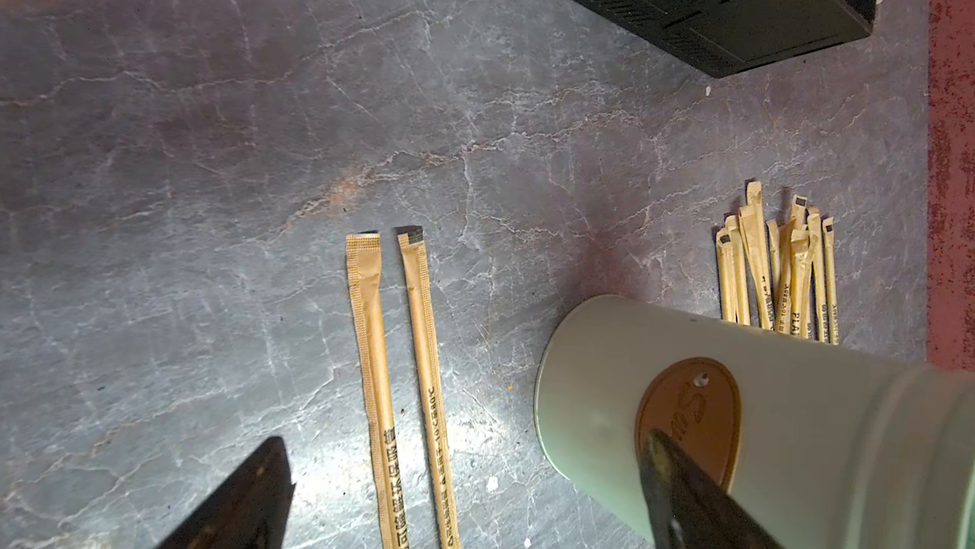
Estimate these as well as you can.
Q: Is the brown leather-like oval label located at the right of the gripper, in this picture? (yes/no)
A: yes
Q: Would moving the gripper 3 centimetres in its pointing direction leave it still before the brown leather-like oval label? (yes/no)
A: yes
